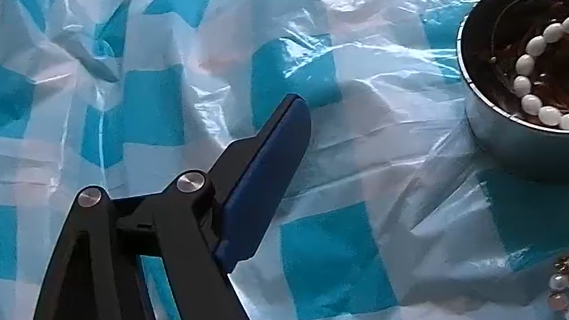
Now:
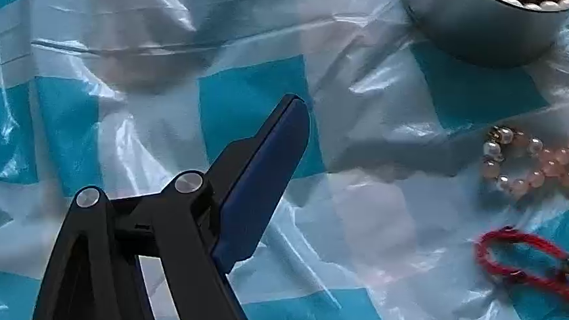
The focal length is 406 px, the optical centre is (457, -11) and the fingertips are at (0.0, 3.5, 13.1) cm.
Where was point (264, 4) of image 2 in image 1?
[327, 154]
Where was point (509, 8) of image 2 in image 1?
[557, 135]
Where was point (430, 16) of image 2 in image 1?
[491, 142]
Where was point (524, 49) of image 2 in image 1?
out of view
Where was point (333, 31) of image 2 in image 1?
[390, 176]
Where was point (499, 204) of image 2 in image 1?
out of view
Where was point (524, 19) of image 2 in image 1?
out of view
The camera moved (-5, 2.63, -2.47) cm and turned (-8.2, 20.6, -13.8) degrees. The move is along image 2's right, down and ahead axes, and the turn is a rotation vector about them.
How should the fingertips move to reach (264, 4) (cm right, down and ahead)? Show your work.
In image 1: (327, 154)
Lens distortion: significant, but it mostly cancels in the depth
With the camera's turn undone = (327, 154) rotated by (8.2, -20.6, 13.8) degrees = (110, 58)
Parallax in x = 110 - 264 = -154 px
Pixels from centre = 110 - 457 = -347 px
Depth = (focal length * move right - pixels from centre * move ahead) / parallax = (406 * (-5) - (-347) * (-2.47)) / (-154) = (-2030 - 857.09) / (-154) = -2887.09 / (-154) = 18.7 cm
Right of the camera ≈ -9.6 cm
Down from the camera ≈ 0.8 cm
Offset = (right, down, depth) - fingertips = (-9.6, 0.8, 18.7) - (0.0, 3.5, 13.1) = (-9.6, -2.7, 5.6) cm
Between the fingers? no
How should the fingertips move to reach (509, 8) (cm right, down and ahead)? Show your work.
In image 1: (557, 135)
Lens distortion: significant, but it mostly cancels in the depth
With the camera's turn undone = (557, 135) rotated by (8.2, -20.6, 13.8) degrees = (380, 72)
Parallax in x = 380 - 509 = -129 px
Pixels from centre = 380 - 457 = -77 px
Depth = (focal length * move right - pixels from centre * move ahead) / parallax = (406 * (-5) - (-77) * (-2.47)) / (-129) = (-2030 - 190.19) / (-129) = -2220.19 / (-129) = 17.2 cm
Right of the camera = (x - centre x) * depth / focal length = (509 - 457) * 17.2 / 406 = 2.2 cm
Down from the camera = (y - centre y) * depth / focal length = (8 - (-11)) * 17.2 / 406 = 0.8 cm
Offset = (right, down, depth) - fingertips = (2.2, 0.8, 17.2) - (0.0, 3.5, 13.1) = (2.2, -2.7, 4.1) cm
Between the fingers? no
